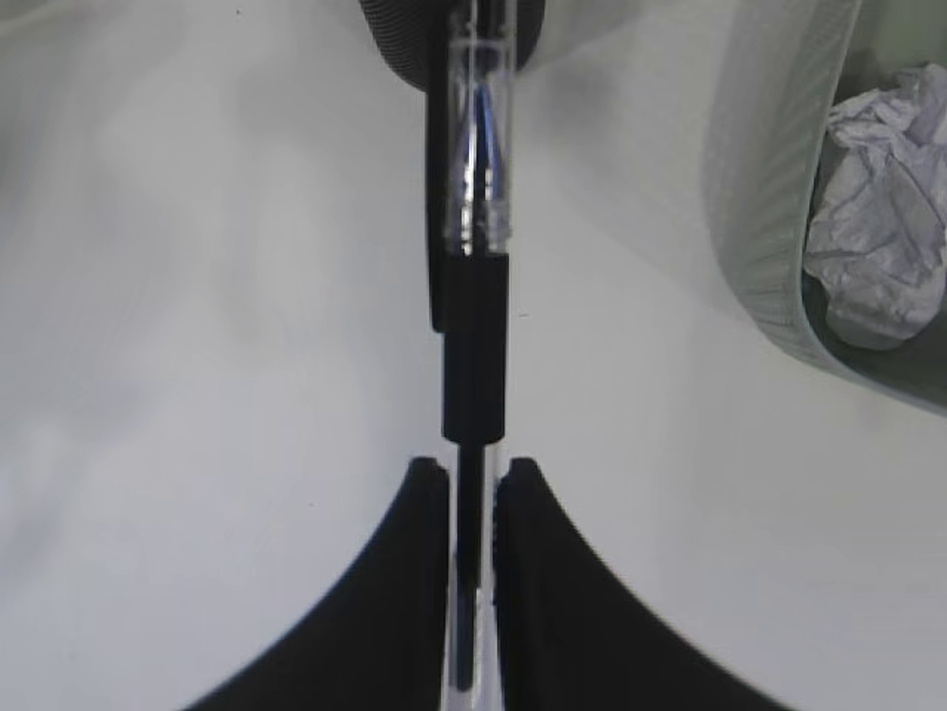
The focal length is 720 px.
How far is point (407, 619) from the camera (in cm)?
7.4
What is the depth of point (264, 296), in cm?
33.5
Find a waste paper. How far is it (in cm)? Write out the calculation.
Location: (888, 208)
Edge pixels: (874, 89), (874, 348)
Size in the image = 348 - 89 = 259 px
Real size: about 10.4 cm
Distance from the camera = focal length * real size / size in the image = 720 * 10.4 / 259 = 28.9 cm
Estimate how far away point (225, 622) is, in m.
0.335
